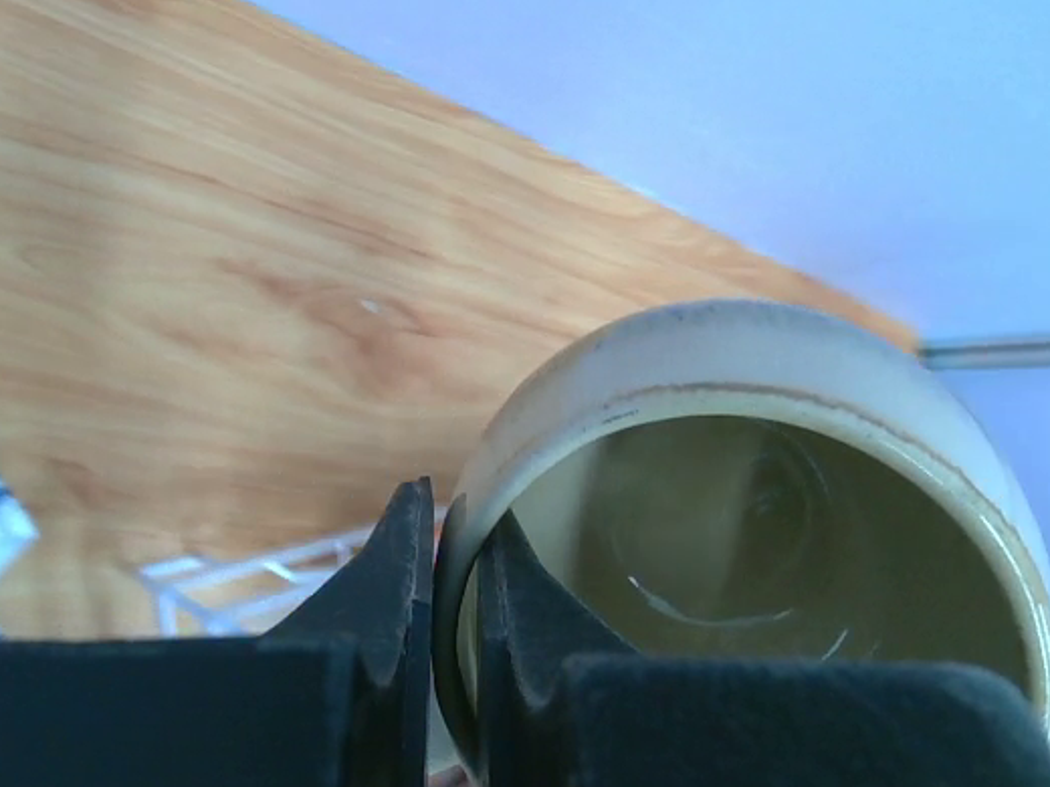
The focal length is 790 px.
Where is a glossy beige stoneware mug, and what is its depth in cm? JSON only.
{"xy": [744, 477], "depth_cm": 15.4}
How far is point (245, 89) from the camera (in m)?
0.38
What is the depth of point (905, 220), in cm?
56.1
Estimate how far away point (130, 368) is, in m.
0.35
